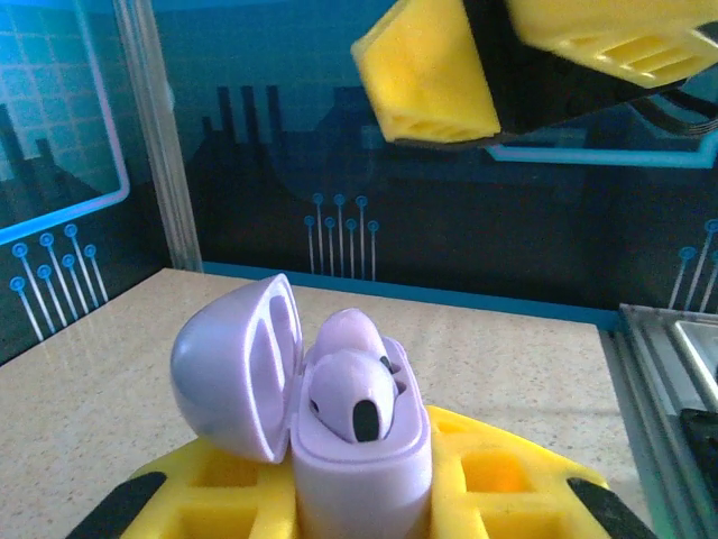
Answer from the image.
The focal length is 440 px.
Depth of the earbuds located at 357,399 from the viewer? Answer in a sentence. The earbuds located at 357,399 is at a depth of 5.7 centimetres.
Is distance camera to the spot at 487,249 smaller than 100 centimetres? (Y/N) Y
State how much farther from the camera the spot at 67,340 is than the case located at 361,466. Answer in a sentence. Taking the case located at 361,466 as the reference, the spot at 67,340 is farther away by 52.8 centimetres.
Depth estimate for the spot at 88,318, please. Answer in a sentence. The spot at 88,318 appears at a camera distance of 63.5 centimetres.
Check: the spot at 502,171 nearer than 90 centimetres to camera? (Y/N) Y
